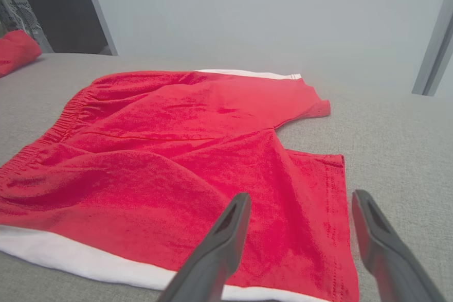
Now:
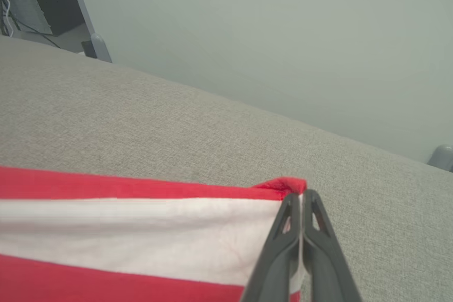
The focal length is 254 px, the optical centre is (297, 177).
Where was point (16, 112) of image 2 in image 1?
[94, 77]
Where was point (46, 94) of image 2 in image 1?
[106, 69]
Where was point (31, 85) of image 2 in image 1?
[91, 66]
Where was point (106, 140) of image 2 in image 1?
hidden
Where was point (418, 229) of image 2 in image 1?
[352, 100]
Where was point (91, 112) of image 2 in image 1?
hidden
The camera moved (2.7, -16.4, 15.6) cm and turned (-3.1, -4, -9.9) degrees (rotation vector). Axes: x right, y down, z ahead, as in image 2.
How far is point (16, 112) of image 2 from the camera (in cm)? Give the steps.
Match in image 1: (94, 77)
Lens distortion: too large to triangulate
Estimated depth: about 24.6 cm
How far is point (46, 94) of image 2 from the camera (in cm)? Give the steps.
Match in image 1: (106, 69)
Lens distortion: too large to triangulate
Estimated depth: about 27.5 cm
